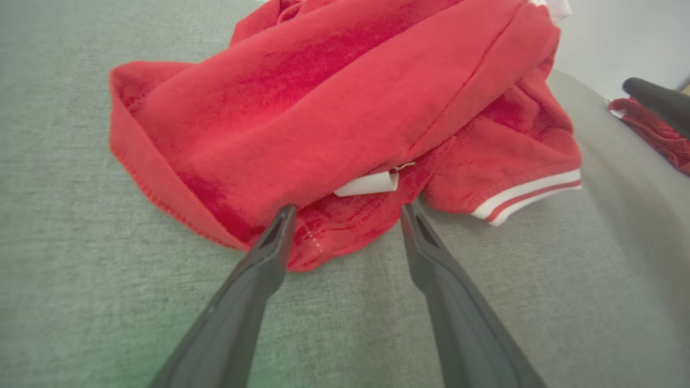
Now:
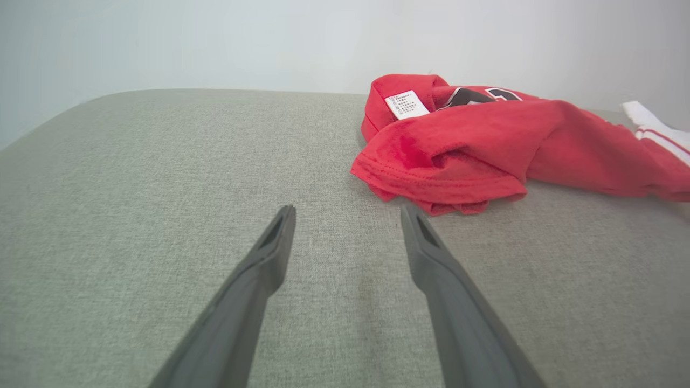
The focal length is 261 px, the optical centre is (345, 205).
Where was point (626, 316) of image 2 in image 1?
[512, 258]
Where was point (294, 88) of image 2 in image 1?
out of view
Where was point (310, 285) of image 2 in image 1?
[89, 225]
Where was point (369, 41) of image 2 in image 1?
out of view
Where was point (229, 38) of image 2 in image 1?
out of view
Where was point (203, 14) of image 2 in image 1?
out of view
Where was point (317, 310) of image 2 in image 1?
[94, 261]
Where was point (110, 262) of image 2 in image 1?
out of view
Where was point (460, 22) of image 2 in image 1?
out of view
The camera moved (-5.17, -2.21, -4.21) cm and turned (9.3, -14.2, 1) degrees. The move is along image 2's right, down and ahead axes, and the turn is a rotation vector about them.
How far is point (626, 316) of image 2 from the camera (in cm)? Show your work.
Match in image 1: (512, 258)
Lens distortion: too large to triangulate
Estimated depth: about 15.8 cm
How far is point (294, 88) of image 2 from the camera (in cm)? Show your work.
Match in image 1: out of view, so can't triangulate
Estimated depth: about 55.6 cm
